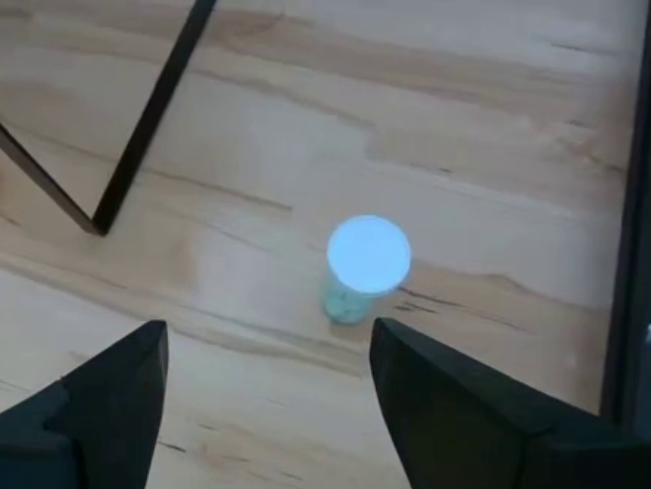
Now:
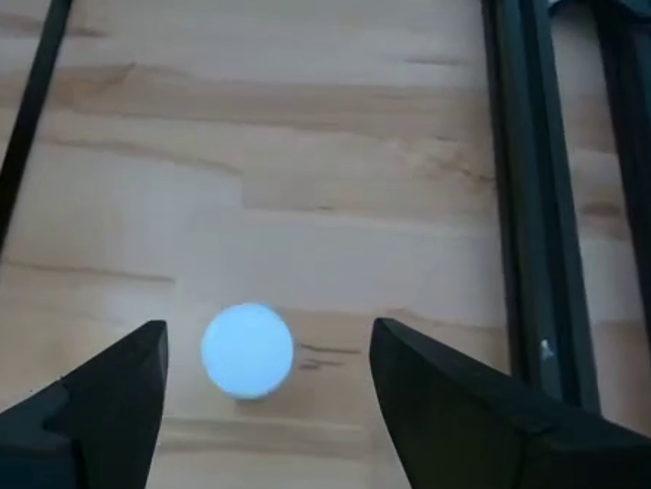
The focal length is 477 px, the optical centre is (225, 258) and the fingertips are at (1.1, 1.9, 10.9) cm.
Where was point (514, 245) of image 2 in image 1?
[635, 234]
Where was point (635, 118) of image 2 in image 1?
out of view
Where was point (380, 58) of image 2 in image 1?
[525, 39]
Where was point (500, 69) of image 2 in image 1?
out of view
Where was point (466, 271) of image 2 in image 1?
[576, 252]
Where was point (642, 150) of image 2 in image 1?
out of view
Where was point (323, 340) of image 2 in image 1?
[421, 288]
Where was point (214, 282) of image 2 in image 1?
[328, 216]
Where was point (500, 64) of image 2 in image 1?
out of view
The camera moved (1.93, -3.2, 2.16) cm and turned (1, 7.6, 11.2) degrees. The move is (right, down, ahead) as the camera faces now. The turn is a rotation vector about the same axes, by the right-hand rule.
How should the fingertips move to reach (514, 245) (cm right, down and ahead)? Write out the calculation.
Match in image 1: (635, 234)
Lens distortion: small
With the camera's turn undone = (635, 234) rotated by (-1, -7.6, -11.2) degrees = (525, 178)
Disparity in y = 178 - 245 = -67 px
Pixels from centre = 178 - 258 = -80 px
Depth = (focal length · move down - pixels from centre · move ahead) / disparity = (477 · (-3.2) - (-80) · 2.16) / (-67) = (-1526.4 - (-172.8)) / (-67) = -1353.6 / (-67) = 20.2 cm
Right of the camera = (x - centre x) · depth / focal length = (514 - 225) · 20.2 / 477 = 12.2 cm
Down from the camera = (y - centre y) · depth / focal length = (245 - 258) · 20.2 / 477 = -0.6 cm
Offset = (right, down, depth) - fingertips = (12.2, -0.6, 20.2) - (1.1, 1.9, 10.9) = (11.1, -2.5, 9.3) cm
Would closing now pinch that exact spot? no
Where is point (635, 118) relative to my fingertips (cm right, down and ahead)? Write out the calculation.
Match in image 1: out of view, so can't triangulate
Depth by eye ≈ 20.9 cm
Right of the camera ≈ 18.2 cm
Down from the camera ≈ -6.2 cm
Offset = (right, down, depth) - fingertips = (18.2, -6.2, 20.9) - (1.1, 1.9, 10.9) = (17.1, -8.1, 10.0) cm
Would closing now pinch that exact spot? no
